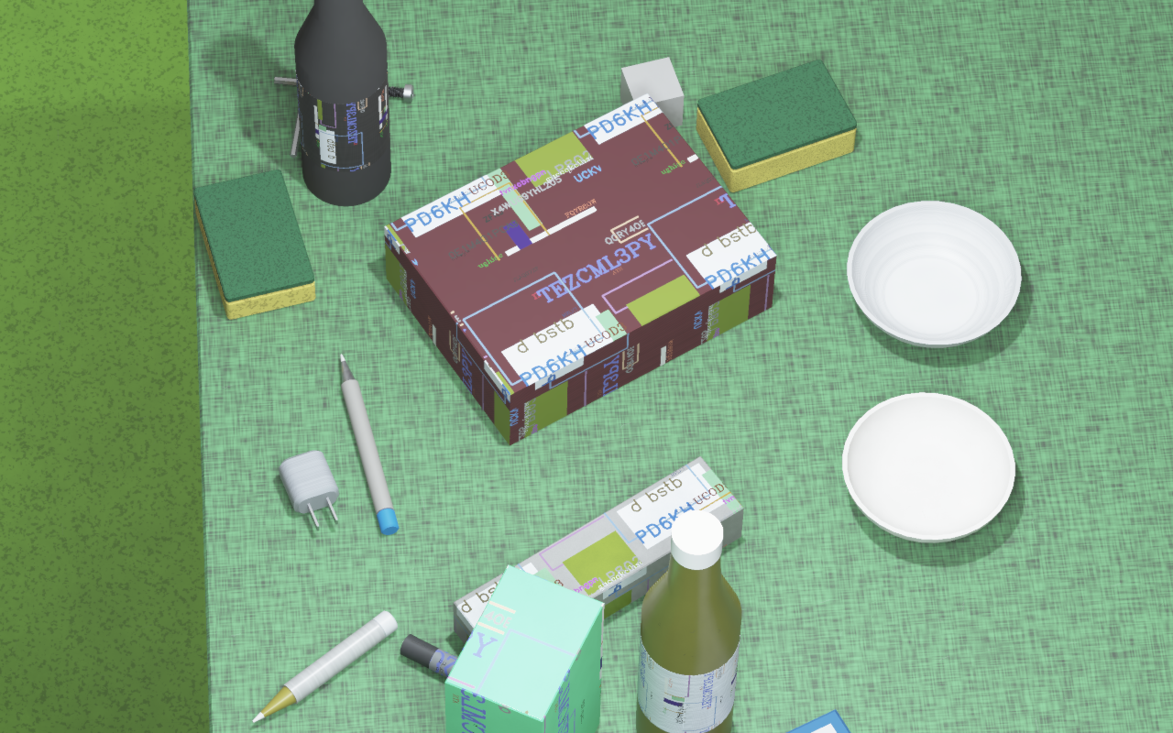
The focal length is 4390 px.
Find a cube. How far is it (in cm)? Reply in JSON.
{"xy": [655, 85], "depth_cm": 296.2}
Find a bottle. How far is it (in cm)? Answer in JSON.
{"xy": [689, 637], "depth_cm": 259.3}
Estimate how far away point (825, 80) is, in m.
2.967
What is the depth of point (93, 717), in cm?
366.2
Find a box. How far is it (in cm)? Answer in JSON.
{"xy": [530, 661], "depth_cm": 258.4}
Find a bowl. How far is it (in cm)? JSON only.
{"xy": [934, 274], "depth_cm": 291.7}
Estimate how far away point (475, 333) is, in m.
2.816
